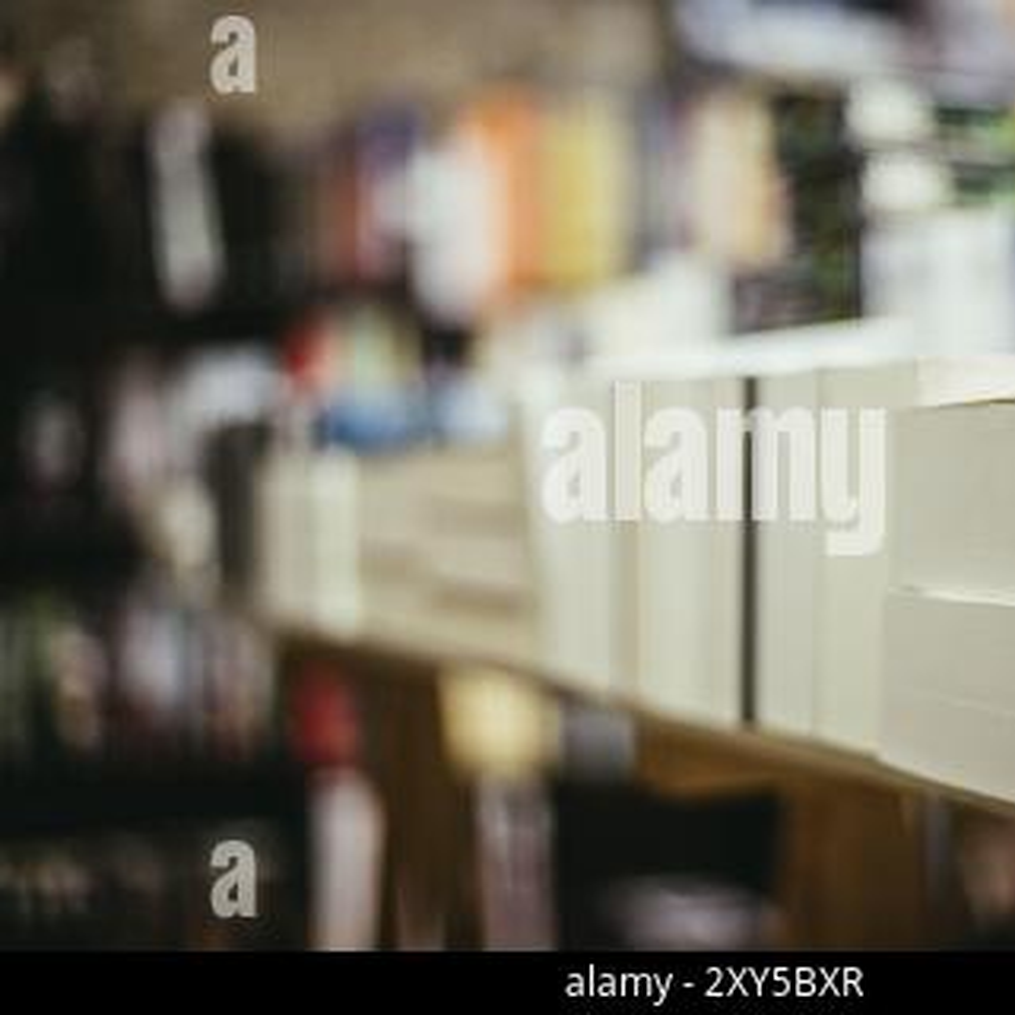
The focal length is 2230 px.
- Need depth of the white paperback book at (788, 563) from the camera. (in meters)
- approximately 1.21 metres
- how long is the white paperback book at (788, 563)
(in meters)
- approximately 0.19 metres
